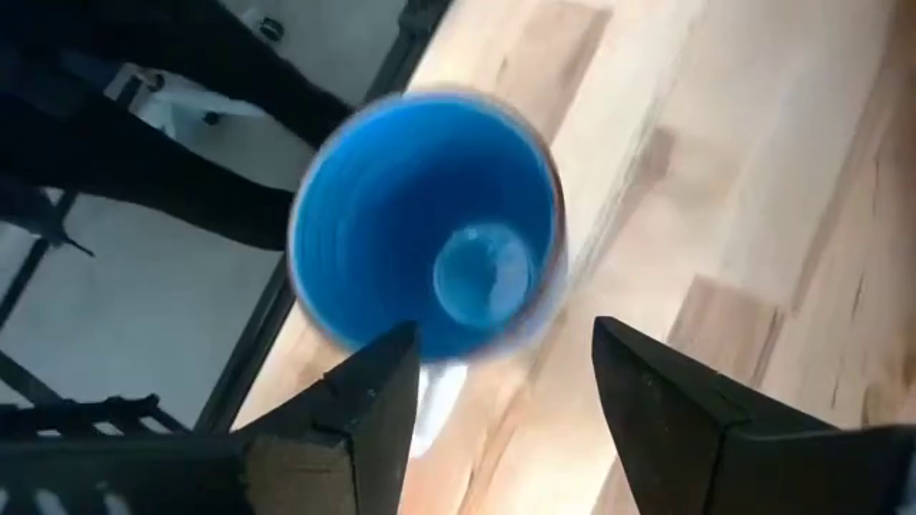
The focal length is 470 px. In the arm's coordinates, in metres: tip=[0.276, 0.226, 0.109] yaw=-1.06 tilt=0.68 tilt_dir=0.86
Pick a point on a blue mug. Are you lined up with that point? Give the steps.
Blue mug: at (427, 222)
Going straight down, the gripper lands at: (556, 364)
Error right in the picture ≈ -0.051 m
Error up in the picture ≈ 0.061 m
Picture right, in the arm's axes = (cos(yaw), sin(yaw)) = (cos(-1.06), sin(-1.06)) = (0.489, -0.872)
Picture up, in the arm's axes = (-sin(yaw), cos(yaw)) = (0.872, 0.489)
Move = error right * picture right + error up * picture up = -0.051 * (0.489, -0.872) + 0.061 * (0.872, 0.489) = (0.028, 0.074) m
New position = tip + move = (0.276, 0.226) + (0.028, 0.074) = (0.304, 0.300) m
Distance to move = sqrt(0.028^2 + 0.074^2) = 0.079 m
Lined up (within 0.02 m)? 0.079 >= 0.02, so no
